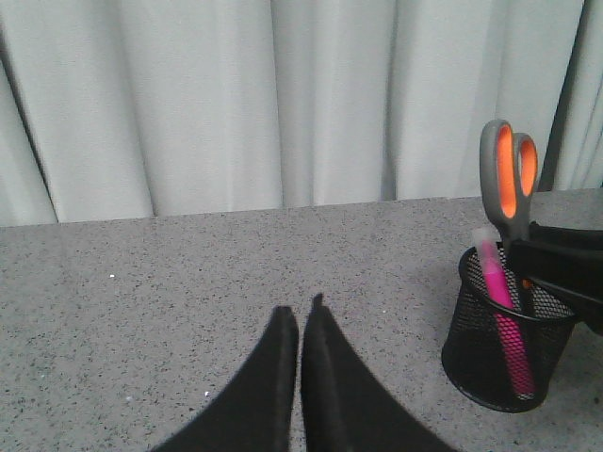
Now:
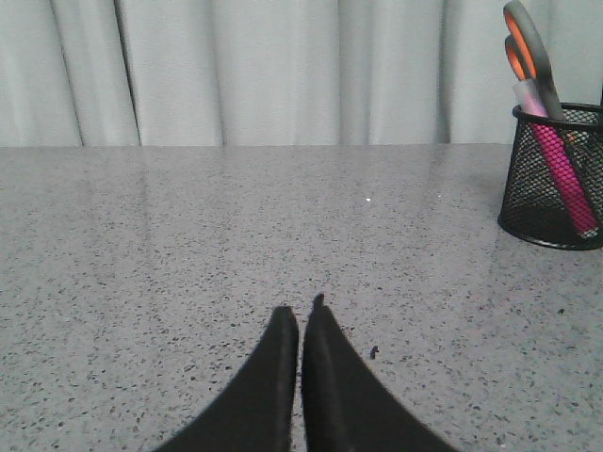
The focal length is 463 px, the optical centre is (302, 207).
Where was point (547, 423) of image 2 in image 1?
out of view
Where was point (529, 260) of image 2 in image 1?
[470, 438]
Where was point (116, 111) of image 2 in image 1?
[23, 190]
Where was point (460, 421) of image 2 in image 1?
out of view
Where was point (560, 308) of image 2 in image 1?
out of view
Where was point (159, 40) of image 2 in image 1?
[66, 113]
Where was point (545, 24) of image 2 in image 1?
[496, 83]
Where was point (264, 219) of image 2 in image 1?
[196, 375]
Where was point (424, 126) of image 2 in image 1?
[370, 183]
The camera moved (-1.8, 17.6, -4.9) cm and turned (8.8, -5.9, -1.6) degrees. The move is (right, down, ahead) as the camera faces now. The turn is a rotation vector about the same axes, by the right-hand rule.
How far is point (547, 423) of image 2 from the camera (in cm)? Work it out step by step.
Match in image 1: out of view, so can't triangulate
Depth ≈ 20.4 cm
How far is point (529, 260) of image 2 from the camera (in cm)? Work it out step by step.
Match in image 1: (470, 438)
Lens distortion: small
Corrected for the turn = (470, 438) rotated by (-8.8, 5.9, 1.6) degrees = (538, 555)
Disparity in y = 555 - 260 = 295 px
Pixels from centre = 555 - 207 = 348 px
Depth = (focal length · move down - pixels from centre · move ahead) / disparity = (463 · 17.6 - 348 · (-4.9)) / 295 = (8148.8 - (-1705.2)) / 295 = 9854 / 295 = 33.4 cm
